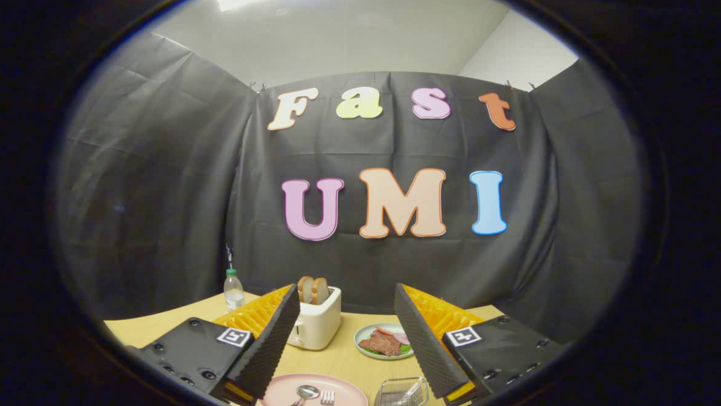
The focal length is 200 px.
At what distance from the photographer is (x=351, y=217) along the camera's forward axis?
0.783 m

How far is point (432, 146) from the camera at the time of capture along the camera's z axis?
0.765m

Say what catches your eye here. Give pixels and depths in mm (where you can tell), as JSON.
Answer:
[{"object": "wire cutlery holder", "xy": [401, 397]}, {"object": "metal fork", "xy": [326, 402]}, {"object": "white toaster", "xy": [315, 324], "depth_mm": 383}, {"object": "water bottle", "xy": [233, 291]}, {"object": "metal spoon", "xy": [303, 394]}]

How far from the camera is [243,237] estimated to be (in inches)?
33.38

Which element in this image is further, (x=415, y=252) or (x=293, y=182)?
(x=293, y=182)

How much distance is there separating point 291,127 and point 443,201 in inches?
31.66

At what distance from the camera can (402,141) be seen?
789 millimetres

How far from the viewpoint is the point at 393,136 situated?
797 mm

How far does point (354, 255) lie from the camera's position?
760mm

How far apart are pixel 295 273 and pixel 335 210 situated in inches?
14.39

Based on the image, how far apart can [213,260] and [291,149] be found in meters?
0.746

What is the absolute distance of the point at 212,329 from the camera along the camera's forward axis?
2.09 inches

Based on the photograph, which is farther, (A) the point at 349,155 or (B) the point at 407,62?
(B) the point at 407,62

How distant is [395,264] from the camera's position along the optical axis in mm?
728

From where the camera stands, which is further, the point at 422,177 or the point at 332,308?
the point at 422,177

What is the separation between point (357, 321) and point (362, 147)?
0.766m

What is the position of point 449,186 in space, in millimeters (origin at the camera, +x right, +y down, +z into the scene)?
(351, -76, 732)

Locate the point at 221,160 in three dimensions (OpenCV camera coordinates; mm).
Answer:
(-723, -263, 839)
